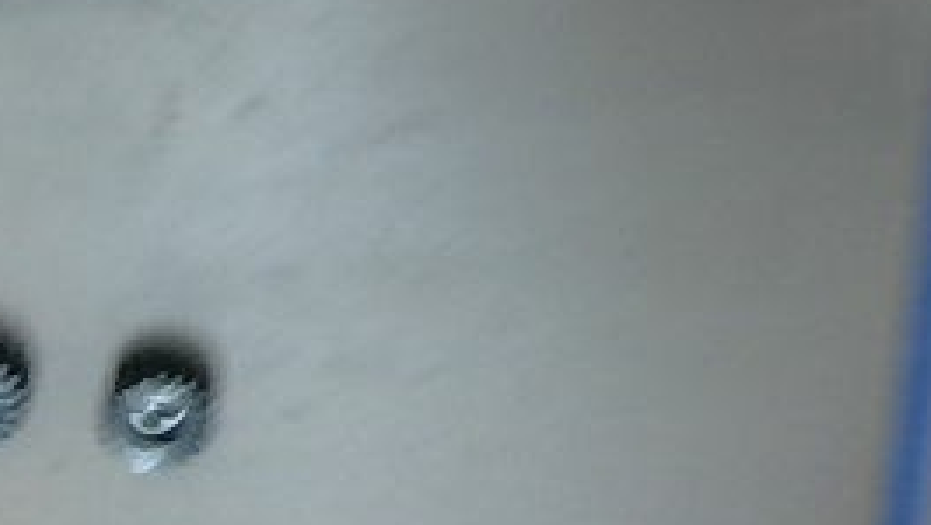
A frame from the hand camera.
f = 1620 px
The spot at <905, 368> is 0.00m above the table.
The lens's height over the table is 0.28m.
